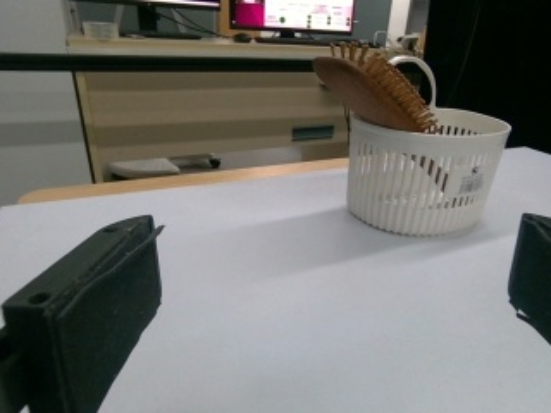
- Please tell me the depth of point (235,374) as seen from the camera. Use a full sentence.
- The estimated depth of point (235,374) from the camera is 20.8 cm.
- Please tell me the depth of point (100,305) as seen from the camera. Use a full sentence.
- The estimated depth of point (100,305) from the camera is 6.8 cm.
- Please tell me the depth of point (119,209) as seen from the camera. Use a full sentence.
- The estimated depth of point (119,209) from the camera is 39.2 cm.
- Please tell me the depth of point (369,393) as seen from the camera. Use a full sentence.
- The estimated depth of point (369,393) from the camera is 19.7 cm.
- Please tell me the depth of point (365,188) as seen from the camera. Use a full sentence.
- The estimated depth of point (365,188) from the camera is 35.7 cm.
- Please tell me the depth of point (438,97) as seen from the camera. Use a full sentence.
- The estimated depth of point (438,97) from the camera is 147.2 cm.
